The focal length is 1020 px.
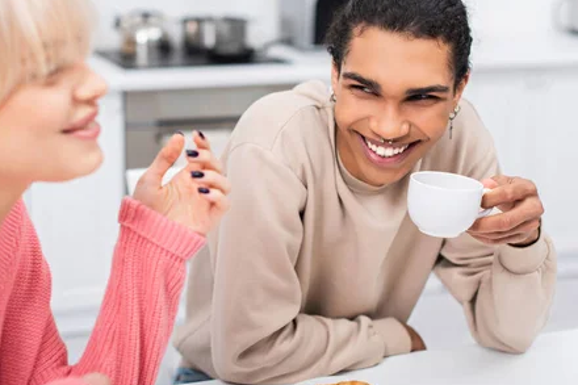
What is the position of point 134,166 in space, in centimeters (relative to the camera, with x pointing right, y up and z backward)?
(-48, 8, -316)

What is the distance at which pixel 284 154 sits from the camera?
5.17ft

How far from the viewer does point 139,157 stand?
10.4ft

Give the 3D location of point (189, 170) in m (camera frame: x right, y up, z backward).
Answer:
(-0.13, 0.03, -1.28)

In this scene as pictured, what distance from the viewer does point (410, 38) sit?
1454mm

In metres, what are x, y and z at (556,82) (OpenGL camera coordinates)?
(0.96, 0.40, -3.68)

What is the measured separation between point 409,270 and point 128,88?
5.14ft

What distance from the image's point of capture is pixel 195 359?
176 cm

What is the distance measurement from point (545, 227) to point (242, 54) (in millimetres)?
1330

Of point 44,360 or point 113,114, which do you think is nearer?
point 44,360

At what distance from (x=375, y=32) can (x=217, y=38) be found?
6.77 ft

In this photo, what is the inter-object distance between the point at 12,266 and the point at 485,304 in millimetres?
774

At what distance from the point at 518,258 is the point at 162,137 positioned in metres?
1.77

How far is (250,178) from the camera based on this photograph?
155 centimetres

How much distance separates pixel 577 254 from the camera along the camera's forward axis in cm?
394

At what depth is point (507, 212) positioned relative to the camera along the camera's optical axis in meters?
1.44

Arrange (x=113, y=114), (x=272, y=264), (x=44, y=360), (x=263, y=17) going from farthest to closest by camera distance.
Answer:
(x=263, y=17) > (x=113, y=114) > (x=272, y=264) > (x=44, y=360)

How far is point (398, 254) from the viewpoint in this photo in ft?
5.60

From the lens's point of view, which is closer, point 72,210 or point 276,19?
point 72,210

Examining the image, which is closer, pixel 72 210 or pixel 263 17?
pixel 72 210

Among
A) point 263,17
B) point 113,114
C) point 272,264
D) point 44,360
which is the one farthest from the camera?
point 263,17

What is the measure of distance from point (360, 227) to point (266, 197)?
18 cm

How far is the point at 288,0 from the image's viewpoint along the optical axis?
375cm
